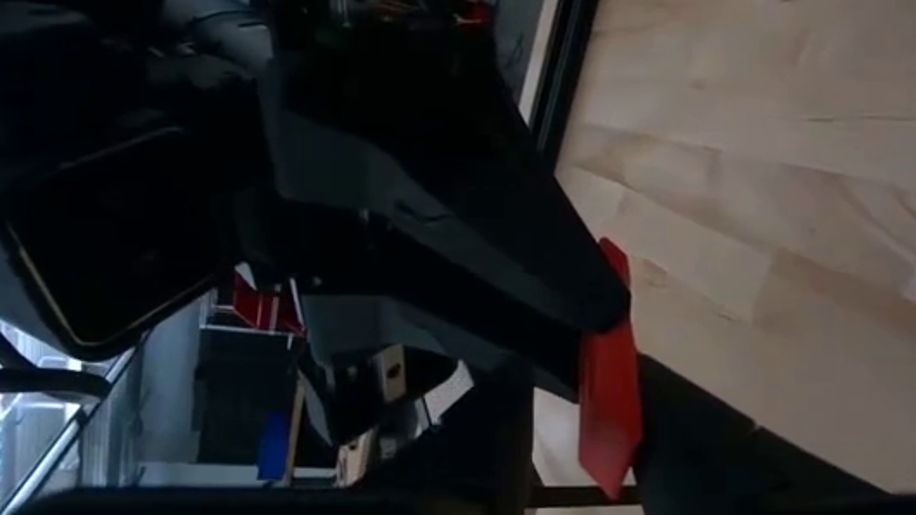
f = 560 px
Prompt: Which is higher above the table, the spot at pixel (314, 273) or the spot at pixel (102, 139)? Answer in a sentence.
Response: The spot at pixel (102, 139) is higher.

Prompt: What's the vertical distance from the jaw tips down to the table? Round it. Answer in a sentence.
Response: The drop is 0.19 m.

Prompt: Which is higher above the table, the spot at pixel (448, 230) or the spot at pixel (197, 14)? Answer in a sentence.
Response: It's the spot at pixel (197, 14).

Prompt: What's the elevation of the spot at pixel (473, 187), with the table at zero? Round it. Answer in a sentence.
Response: Its height is 0.22 m.

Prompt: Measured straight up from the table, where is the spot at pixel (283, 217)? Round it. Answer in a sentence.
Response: It's 0.25 m up.

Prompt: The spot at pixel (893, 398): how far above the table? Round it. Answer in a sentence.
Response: Its height is 0.00 m.

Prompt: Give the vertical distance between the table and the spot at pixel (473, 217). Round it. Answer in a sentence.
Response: It's 0.22 m up.

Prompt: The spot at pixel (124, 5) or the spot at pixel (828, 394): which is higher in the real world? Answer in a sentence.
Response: The spot at pixel (124, 5) is higher.

